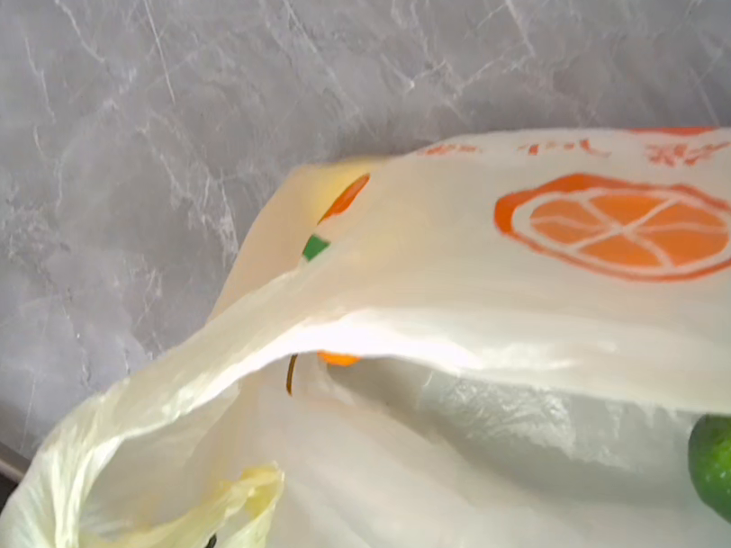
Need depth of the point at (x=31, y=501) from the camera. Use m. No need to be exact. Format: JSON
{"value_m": 0.16}
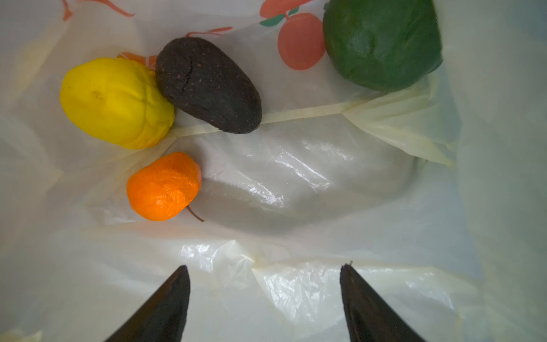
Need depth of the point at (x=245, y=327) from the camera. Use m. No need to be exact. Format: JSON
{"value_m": 0.23}
